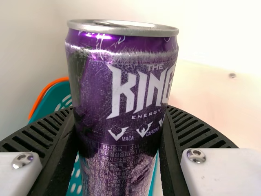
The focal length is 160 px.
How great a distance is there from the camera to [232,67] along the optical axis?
42.6 cm

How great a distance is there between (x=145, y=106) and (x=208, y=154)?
3.4 cm

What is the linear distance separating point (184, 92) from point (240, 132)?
15.4 cm

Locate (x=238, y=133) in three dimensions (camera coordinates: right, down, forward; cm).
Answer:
(25.0, 8.8, 36.3)

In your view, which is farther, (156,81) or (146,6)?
(146,6)

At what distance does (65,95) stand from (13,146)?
330 millimetres

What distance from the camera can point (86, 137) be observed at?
88 millimetres

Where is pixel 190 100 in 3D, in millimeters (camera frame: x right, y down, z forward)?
(151, 11, 400)

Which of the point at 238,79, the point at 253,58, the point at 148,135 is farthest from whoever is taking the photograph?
the point at 238,79

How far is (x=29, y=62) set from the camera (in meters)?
0.430

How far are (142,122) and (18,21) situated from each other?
0.440 meters

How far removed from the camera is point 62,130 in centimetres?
9.2

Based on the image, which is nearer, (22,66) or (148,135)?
(148,135)

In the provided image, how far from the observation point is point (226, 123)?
374mm

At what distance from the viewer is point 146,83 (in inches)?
2.78

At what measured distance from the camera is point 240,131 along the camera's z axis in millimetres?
366

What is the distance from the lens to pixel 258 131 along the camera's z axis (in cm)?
36.7
